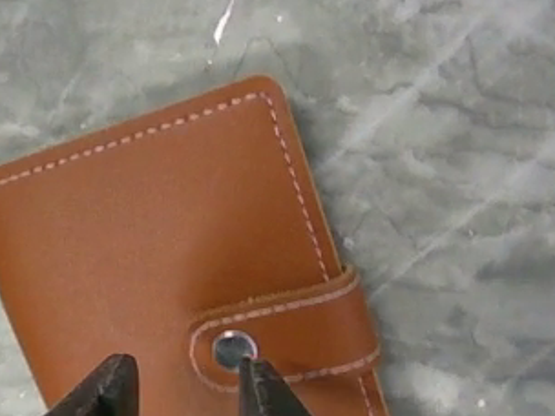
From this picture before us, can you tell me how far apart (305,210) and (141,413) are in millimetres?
63

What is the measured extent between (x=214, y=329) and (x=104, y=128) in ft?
0.171

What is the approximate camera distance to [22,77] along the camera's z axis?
17.9 centimetres

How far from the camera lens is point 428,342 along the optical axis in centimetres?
18.1

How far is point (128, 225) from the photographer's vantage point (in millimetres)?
172

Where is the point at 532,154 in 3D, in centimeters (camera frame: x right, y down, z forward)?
(5.2, -1.1, 16.8)

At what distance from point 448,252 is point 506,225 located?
1.3cm

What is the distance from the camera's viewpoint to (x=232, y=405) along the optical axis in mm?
179

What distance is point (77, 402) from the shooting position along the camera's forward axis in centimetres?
11.7

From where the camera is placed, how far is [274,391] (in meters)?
0.120

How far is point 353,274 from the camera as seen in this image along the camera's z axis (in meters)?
0.167

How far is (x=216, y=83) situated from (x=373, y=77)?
0.033 m

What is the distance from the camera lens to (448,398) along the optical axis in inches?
7.23

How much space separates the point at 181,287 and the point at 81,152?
0.120 ft

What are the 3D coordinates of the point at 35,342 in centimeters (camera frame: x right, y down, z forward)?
(-5.7, 3.2, 18.2)

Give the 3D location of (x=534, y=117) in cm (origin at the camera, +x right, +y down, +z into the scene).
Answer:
(5.1, -1.8, 16.6)

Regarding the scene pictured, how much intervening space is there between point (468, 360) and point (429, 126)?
5.4 cm

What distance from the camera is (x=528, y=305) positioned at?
17.6 cm
